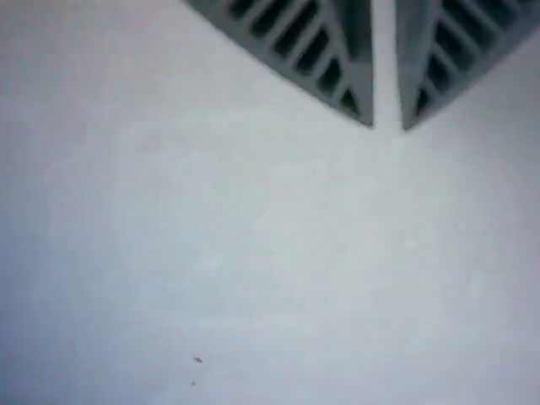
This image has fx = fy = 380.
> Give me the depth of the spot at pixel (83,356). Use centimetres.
15.6cm
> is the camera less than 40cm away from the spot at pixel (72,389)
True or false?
true
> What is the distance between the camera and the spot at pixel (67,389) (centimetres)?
15.2cm
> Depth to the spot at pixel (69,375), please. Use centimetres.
15.3cm
